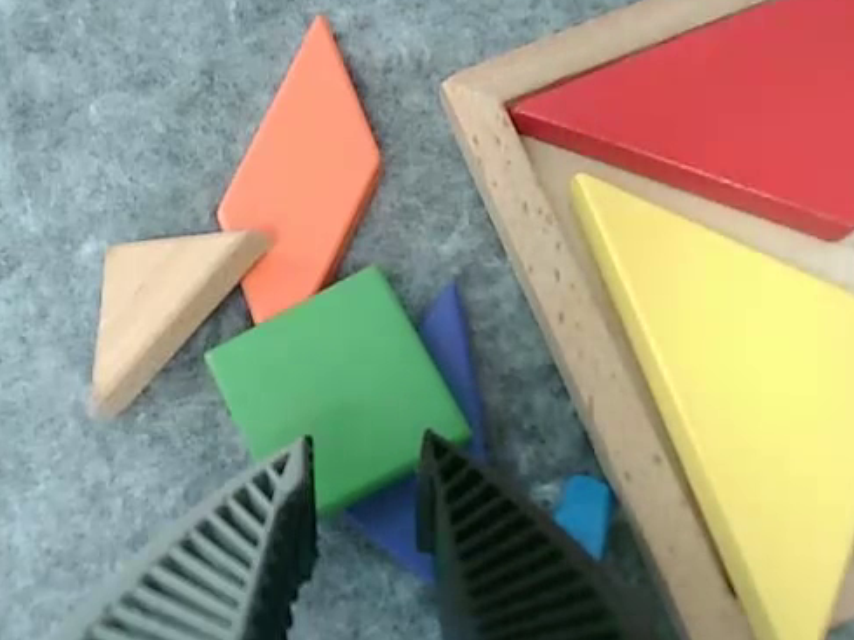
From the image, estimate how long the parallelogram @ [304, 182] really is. about 0.050 meters
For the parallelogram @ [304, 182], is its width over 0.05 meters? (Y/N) N
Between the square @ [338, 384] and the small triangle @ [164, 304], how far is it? about 0.041 meters
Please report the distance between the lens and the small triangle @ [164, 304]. about 0.153 meters
